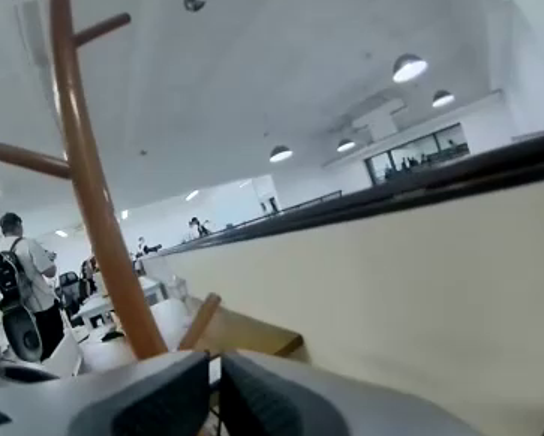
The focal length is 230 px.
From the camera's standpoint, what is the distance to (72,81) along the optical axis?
160 mm

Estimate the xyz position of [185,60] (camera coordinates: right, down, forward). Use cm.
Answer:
(-117.4, -238.8, 285.3)

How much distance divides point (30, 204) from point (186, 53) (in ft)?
13.725

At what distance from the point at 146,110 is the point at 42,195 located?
2772mm

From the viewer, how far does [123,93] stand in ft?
9.348

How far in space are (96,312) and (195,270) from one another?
1.416 m

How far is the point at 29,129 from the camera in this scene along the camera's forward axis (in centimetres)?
203.6

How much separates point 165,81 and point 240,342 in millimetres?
3911

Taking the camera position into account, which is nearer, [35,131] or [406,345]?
[406,345]

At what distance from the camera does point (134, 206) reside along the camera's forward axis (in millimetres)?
4387

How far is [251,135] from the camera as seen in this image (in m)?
5.731

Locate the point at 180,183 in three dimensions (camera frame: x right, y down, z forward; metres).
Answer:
(-2.082, -0.828, 4.910)

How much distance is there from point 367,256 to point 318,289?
0.144 meters

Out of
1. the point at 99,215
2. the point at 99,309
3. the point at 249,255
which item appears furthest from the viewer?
the point at 99,309

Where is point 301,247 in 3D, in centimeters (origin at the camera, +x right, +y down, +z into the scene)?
(6.2, 6.1, 47.0)

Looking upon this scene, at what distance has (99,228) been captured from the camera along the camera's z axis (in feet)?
0.533

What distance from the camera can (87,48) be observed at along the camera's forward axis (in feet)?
5.860

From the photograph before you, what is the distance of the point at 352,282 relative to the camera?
395 mm

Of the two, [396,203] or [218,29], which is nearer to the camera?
[396,203]

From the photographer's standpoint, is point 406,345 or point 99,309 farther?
point 99,309

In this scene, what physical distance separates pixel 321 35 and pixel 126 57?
9.856ft

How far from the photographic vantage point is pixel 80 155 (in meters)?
0.159

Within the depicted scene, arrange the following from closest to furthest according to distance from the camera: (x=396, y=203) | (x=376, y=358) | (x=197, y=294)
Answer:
(x=396, y=203) → (x=376, y=358) → (x=197, y=294)
